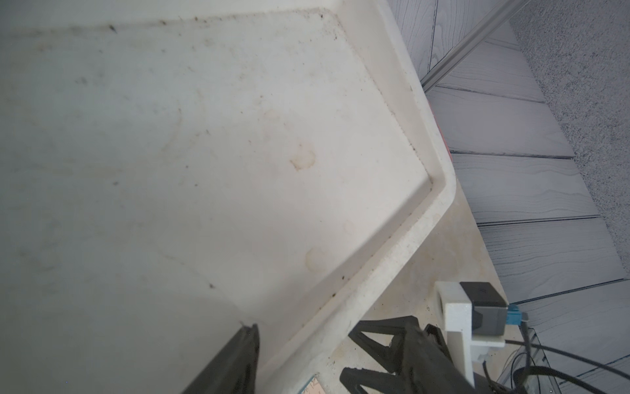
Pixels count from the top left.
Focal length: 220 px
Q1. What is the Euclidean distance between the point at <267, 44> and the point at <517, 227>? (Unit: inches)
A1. 28.0 inches

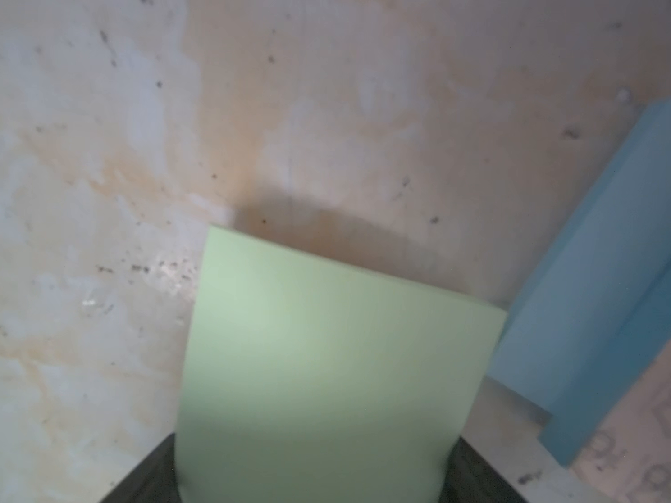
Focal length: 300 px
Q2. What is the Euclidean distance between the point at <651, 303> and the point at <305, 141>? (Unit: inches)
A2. 3.9 inches

